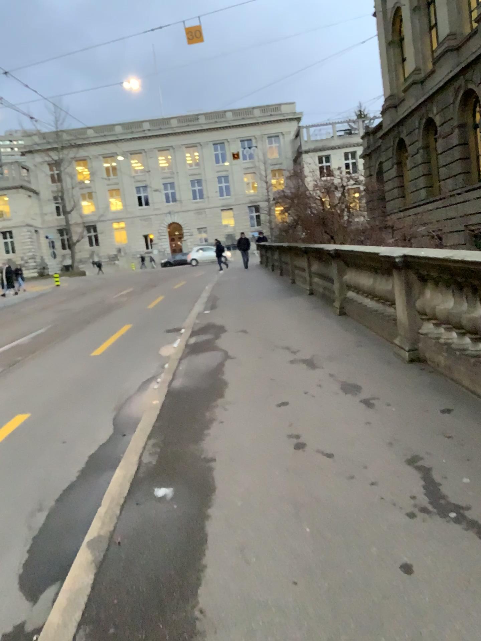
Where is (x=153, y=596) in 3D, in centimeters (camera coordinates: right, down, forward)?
(-37, 122, 231)

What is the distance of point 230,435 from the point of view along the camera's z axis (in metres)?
3.96

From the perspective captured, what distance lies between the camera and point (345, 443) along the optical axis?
11.5 ft

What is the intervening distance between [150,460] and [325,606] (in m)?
1.90

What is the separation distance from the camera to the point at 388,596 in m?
2.09

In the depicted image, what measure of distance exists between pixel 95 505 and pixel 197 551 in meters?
1.04

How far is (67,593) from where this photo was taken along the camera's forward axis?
241 centimetres

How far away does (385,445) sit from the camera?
3.38 meters

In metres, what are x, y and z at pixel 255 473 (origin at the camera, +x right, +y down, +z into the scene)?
(0.10, 0.98, 3.29)

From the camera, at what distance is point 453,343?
4.44 meters

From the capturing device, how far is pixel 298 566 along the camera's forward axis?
7.70 feet

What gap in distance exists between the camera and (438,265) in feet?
15.3

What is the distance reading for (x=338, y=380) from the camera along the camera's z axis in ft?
16.0

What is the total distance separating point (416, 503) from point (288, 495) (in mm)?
676

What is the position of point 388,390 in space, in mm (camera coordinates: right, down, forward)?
(1223, 634, 4402)

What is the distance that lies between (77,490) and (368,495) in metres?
1.96
